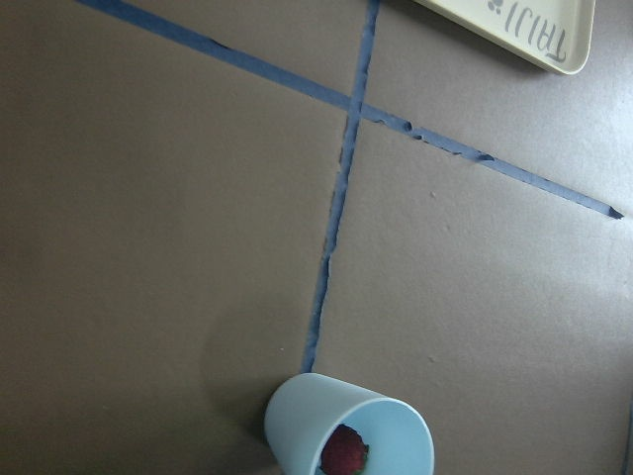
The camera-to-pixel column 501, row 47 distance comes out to 14.6 inches.
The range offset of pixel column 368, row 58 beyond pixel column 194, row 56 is 2.1 inches.
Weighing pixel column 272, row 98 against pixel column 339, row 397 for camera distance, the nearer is pixel column 339, row 397.
